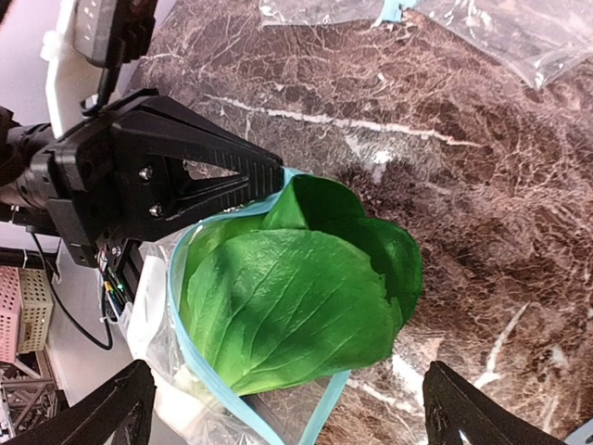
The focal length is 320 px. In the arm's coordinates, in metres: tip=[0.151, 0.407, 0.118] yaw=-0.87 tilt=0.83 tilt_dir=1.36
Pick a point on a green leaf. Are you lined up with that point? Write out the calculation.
Green leaf: at (289, 310)
Spot straight below the gripper: (325, 366)
Offset right in the image ≈ -0.009 m
Offset up in the image ≈ 0.023 m
Image right, in the arm's axes = (cos(yaw), sin(yaw)) = (cos(-0.87), sin(-0.87)) = (0.645, -0.764)
Image up, in the arm's axes = (-sin(yaw), cos(yaw)) = (0.764, 0.645)
Move = offset right × image right + offset up × image up = -0.009 × (0.645, -0.764) + 0.023 × (0.764, 0.645) = (0.012, 0.022) m
New position = tip + move = (0.151, 0.407) + (0.012, 0.022) = (0.163, 0.429) m
Length of the move = √(0.012² + 0.022²) = 0.025 m
Lined up (within 0.02 m)? 0.025 ≥ 0.02, so no
